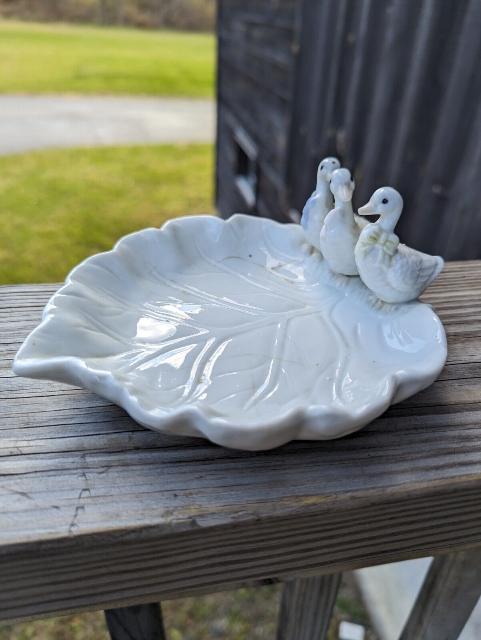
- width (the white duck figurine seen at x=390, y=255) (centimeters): 3.8
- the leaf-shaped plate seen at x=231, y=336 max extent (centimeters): 18.2
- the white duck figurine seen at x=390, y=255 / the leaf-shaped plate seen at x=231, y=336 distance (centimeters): 8.1
